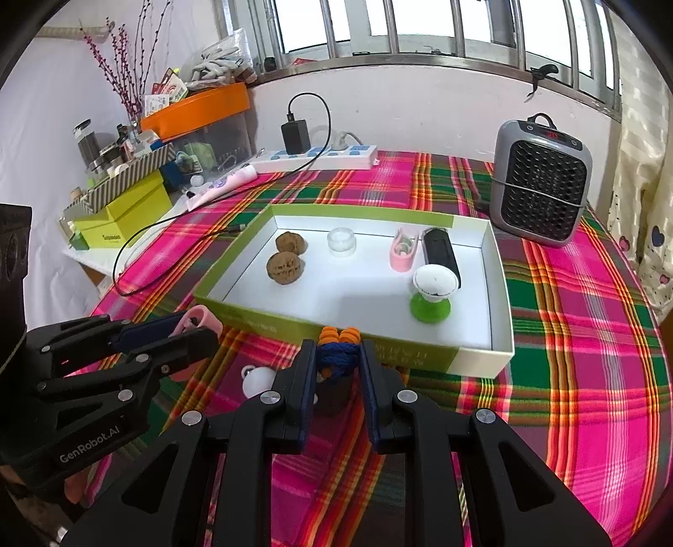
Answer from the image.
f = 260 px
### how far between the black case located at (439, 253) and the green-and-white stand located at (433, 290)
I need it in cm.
5.5 centimetres

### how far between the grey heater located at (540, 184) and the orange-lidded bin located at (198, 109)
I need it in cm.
58.8 centimetres

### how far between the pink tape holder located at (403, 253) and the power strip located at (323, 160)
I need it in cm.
28.8 centimetres

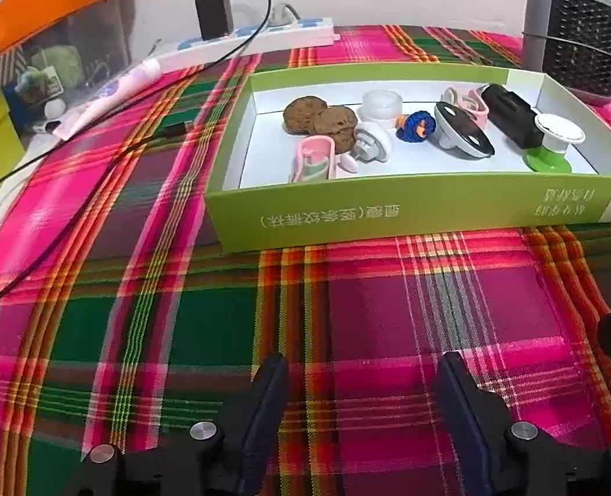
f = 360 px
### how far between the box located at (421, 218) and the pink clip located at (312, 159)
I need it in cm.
6.6 centimetres

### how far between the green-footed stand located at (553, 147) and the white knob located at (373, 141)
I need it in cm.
11.0 centimetres

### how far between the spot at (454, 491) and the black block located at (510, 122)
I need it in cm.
22.6 centimetres

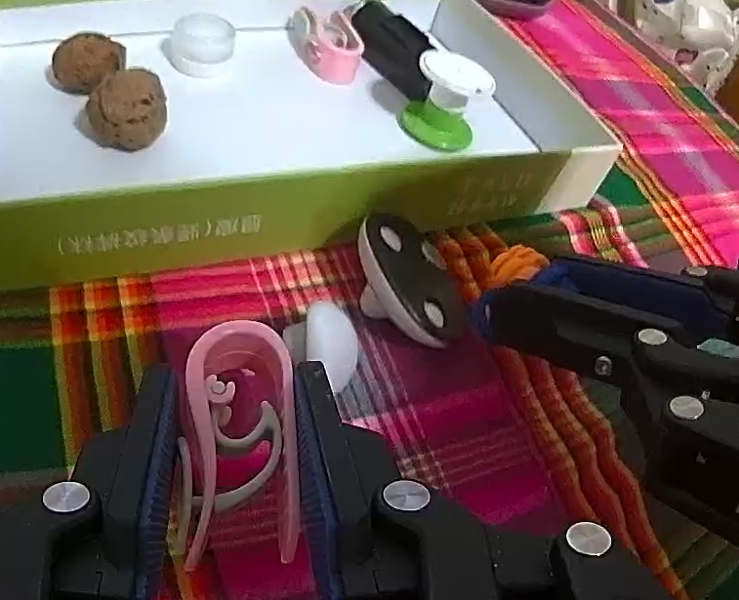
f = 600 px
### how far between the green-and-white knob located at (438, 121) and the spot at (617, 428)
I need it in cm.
14.3 centimetres

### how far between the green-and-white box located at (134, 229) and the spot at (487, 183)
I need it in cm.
12.1 centimetres

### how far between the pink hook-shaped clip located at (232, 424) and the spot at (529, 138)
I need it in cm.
21.7 centimetres

